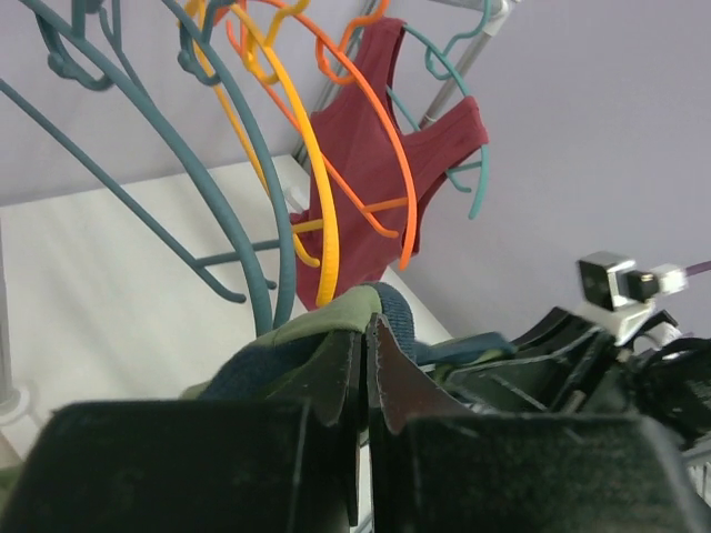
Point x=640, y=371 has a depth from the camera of 34.1 cm.
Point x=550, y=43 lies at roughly 71.0 cm from the camera.
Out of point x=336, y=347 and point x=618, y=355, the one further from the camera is point x=618, y=355.
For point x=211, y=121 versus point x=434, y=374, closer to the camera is point x=434, y=374.
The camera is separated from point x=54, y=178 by 69.4 cm.
